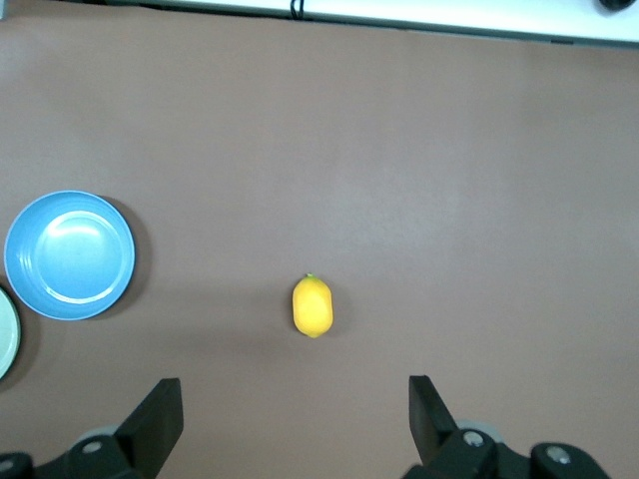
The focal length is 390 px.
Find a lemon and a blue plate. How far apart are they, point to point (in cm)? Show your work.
Lemon: pixel (312, 293), depth ≈ 54.8 cm
Blue plate: pixel (70, 249), depth ≈ 59.7 cm
Difference in the image plane ≈ 38.3 cm
Depth difference = 59.7 - 54.8 = 4.9 cm
Distance = √(difference in the image plane² + depth difference²) = √(38.3² + 4.9²) = 38.6 cm
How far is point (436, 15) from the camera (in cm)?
60.3
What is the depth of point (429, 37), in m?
0.61
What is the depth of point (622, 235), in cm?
60.0
